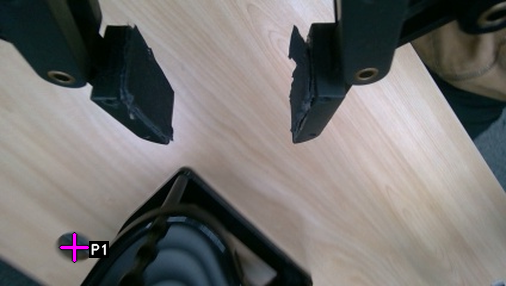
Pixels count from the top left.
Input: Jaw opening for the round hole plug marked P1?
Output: approximately 49 mm
